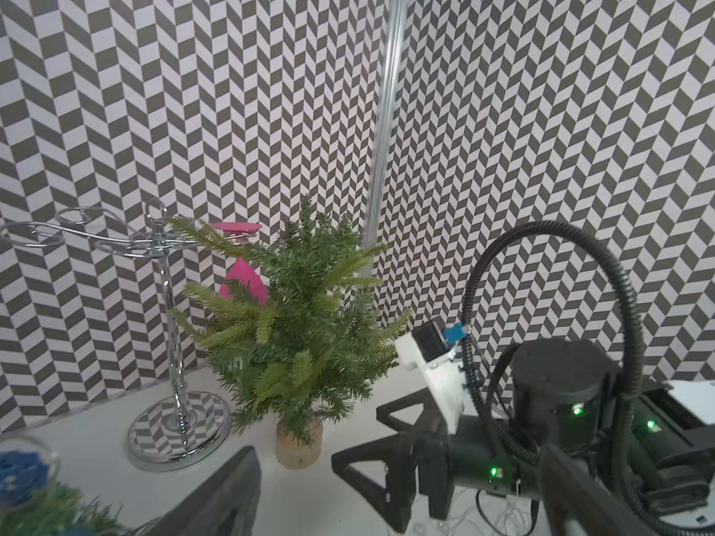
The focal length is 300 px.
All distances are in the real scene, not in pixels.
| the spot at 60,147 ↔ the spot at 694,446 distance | 0.73 m |
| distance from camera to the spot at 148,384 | 0.62 m |
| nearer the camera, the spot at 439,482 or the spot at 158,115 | The spot at 439,482 |
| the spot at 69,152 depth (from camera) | 0.44 m |
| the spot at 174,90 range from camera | 0.49 m |
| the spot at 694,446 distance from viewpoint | 0.19 m |
